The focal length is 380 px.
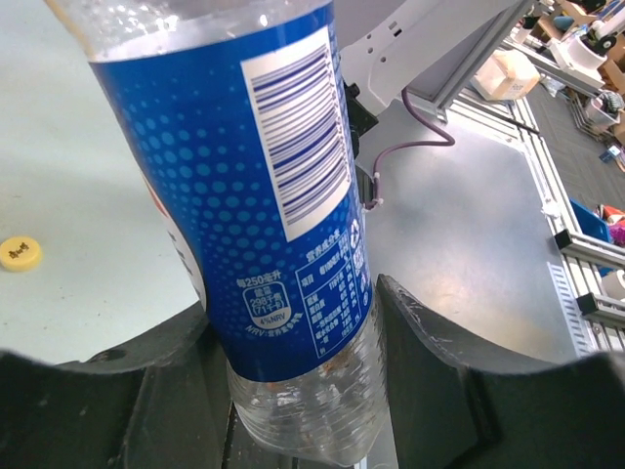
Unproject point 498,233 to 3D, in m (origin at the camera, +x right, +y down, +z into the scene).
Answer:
(0.294, -0.007, 0.612)

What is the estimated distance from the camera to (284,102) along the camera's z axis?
0.224 ft

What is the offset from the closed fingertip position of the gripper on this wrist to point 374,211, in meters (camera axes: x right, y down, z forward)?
(0.083, -0.054, 0.378)

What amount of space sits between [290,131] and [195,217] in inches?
1.00

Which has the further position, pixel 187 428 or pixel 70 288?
pixel 70 288

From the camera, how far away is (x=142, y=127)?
0.068 m

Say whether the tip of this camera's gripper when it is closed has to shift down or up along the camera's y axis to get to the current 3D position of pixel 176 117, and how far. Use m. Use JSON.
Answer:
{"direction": "up", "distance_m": 0.038}

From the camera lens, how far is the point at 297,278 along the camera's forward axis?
8.7cm

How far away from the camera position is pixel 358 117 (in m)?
0.400

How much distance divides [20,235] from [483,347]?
404 mm

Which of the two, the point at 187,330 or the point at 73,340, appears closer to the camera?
the point at 187,330

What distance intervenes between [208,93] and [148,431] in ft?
0.189

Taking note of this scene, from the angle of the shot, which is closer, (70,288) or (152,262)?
(70,288)

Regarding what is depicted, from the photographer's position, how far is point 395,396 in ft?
0.373

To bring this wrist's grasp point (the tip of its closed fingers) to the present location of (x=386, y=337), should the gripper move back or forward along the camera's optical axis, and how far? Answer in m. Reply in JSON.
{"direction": "back", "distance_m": 0.023}

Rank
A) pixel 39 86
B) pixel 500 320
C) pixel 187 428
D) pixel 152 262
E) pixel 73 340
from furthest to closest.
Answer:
pixel 500 320, pixel 39 86, pixel 152 262, pixel 73 340, pixel 187 428

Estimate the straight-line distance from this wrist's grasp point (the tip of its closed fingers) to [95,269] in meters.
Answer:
0.289

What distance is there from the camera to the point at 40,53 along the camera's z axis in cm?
45.7

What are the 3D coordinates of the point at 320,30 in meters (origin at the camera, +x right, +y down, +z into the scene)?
(0.001, -0.037, 0.069)

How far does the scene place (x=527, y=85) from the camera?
33.66 inches

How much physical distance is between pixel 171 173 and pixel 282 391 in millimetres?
69

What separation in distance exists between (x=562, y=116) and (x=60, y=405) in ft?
12.179

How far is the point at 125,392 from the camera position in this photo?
0.056 m

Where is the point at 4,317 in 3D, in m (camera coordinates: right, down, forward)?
(-0.254, 0.065, 0.308)

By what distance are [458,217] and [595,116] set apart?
3289 mm

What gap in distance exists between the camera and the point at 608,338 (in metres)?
0.579

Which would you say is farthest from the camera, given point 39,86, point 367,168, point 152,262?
point 367,168
